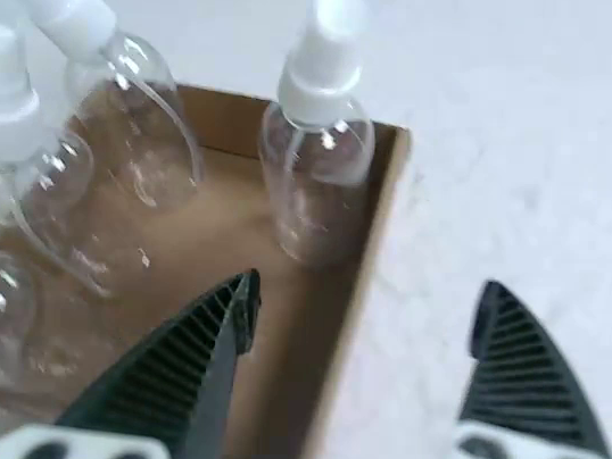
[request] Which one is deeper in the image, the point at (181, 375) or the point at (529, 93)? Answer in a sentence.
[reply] That would be the point at (529, 93).
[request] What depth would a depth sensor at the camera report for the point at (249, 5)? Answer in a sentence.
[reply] I'd say 0.344 metres.
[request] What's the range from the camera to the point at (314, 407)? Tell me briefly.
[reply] Roughly 0.222 metres.
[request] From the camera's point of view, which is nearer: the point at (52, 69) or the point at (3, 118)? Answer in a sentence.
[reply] The point at (3, 118) is closer to the camera.
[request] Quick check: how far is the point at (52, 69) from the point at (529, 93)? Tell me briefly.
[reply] Estimated: 0.293 metres.
